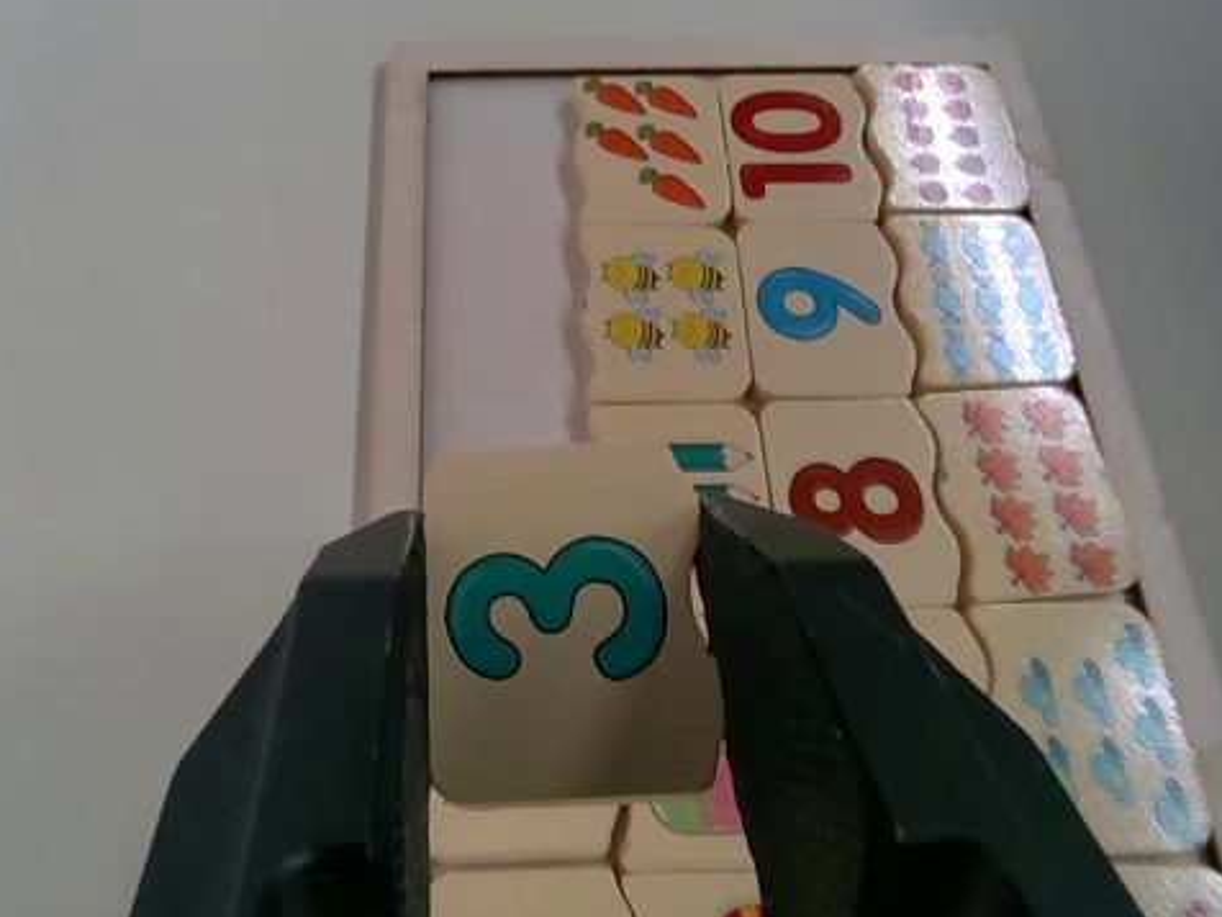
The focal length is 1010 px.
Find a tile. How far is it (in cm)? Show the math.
Pixel: (1023, 484)
Edges: (1004, 391), (1054, 593)
Size in the image = √((1054 − 1004)² + (593 − 391)²) = 208 px
True size ≈ 3.5 cm
Depth = focal length × true size / size in the image = 1010 × 3.5 / 208 = 17.0 cm
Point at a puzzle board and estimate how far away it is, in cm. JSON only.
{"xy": [881, 301], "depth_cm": 17.7}
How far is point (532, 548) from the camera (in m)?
0.096
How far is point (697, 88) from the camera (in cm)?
19.9
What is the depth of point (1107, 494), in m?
0.162
